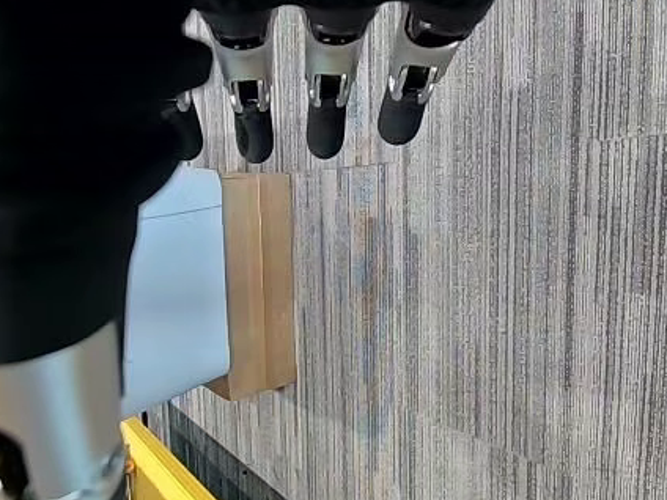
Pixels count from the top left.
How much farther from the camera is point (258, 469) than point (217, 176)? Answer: The difference in camera distance, point (258, 469) minus point (217, 176), is 404 millimeters.
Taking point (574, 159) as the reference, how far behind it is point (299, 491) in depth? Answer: From the camera, point (299, 491) is more distant than point (574, 159) by 552 millimeters.
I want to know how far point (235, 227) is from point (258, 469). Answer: The estimated distance from point (258, 469) to point (235, 227) is 672 millimeters.
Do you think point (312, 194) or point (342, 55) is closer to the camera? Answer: The nearer to the camera, of point (312, 194) and point (342, 55), is point (342, 55).
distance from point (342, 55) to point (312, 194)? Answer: Taking depth into account, point (342, 55) and point (312, 194) are 732 millimeters apart.
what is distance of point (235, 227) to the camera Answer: The camera sees point (235, 227) at a depth of 851 millimeters.
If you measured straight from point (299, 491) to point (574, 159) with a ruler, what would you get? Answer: Measured point to point, point (299, 491) and point (574, 159) are 892 millimeters apart.
